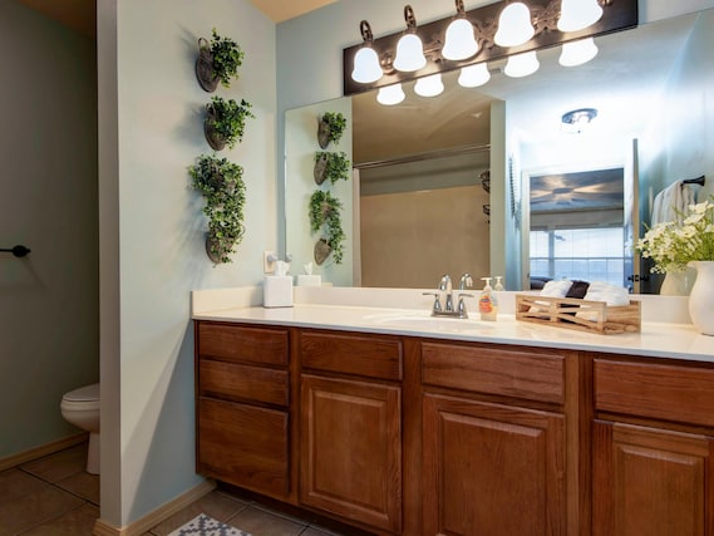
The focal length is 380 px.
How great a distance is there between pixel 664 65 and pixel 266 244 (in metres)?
1.93

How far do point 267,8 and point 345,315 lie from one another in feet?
5.76

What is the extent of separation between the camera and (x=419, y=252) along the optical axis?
1.83 meters

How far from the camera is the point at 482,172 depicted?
170 centimetres

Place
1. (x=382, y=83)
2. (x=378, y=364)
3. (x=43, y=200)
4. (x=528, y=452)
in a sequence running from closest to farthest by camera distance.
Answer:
(x=528, y=452)
(x=378, y=364)
(x=382, y=83)
(x=43, y=200)

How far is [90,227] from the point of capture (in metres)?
2.48

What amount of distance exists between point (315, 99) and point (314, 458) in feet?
5.89

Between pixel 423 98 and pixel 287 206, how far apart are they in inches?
36.8

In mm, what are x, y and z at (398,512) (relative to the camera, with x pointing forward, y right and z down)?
(1278, 141, 821)

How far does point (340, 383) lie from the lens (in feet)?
4.58

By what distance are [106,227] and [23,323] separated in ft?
3.79

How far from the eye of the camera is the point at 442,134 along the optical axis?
5.90 feet

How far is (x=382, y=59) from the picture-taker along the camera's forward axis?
190cm

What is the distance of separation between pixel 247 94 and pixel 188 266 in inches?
39.1

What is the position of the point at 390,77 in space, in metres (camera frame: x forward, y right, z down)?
(1.90, 0.17, -0.95)

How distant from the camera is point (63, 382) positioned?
232cm

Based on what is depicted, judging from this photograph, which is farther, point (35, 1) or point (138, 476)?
point (35, 1)

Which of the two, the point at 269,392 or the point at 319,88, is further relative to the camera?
the point at 319,88

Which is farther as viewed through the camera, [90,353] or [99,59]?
[90,353]

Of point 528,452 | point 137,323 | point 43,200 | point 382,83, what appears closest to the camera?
point 528,452

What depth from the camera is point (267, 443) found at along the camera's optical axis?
1.55 m

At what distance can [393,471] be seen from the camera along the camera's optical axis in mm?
1285

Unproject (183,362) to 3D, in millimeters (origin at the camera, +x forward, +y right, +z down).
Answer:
(1743, -771, 420)
